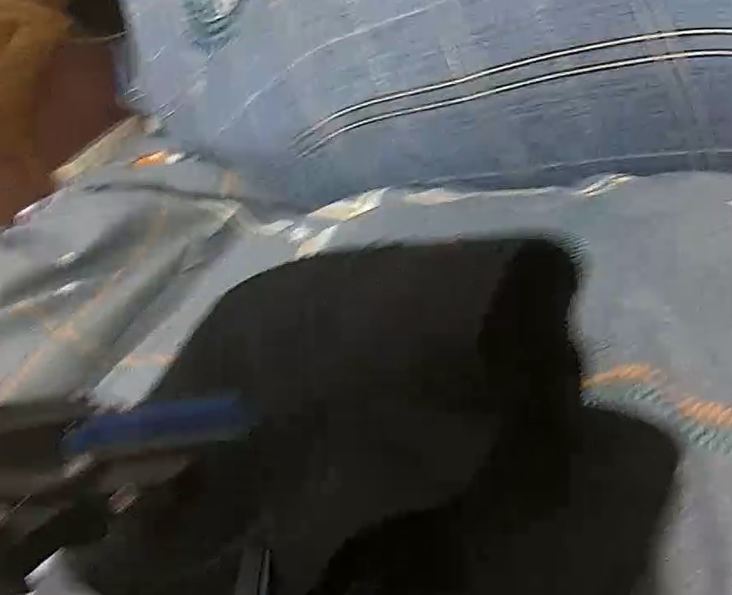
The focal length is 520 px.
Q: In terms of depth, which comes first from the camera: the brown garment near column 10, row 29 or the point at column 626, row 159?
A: point at column 626, row 159
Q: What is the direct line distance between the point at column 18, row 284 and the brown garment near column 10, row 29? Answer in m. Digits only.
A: 0.407
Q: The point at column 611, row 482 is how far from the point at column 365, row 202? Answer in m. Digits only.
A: 0.377
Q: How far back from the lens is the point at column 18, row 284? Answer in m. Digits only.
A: 0.423
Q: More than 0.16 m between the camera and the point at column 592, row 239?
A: yes
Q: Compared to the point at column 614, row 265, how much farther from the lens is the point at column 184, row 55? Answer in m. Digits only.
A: 0.322
